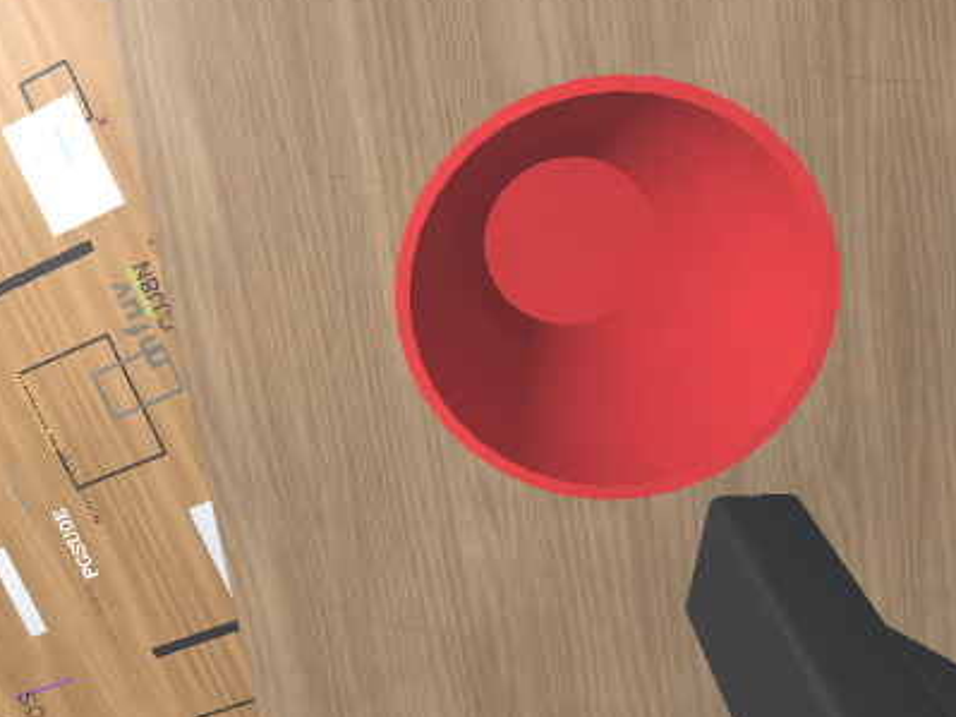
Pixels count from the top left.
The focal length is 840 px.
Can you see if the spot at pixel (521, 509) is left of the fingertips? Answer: no
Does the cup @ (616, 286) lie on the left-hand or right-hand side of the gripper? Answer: Going by the photo, right.
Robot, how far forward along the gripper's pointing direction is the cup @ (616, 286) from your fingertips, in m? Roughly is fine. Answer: The cup @ (616, 286): 0.17 m.
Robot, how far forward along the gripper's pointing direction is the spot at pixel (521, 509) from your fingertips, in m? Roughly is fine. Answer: I'd say 0.15 m.
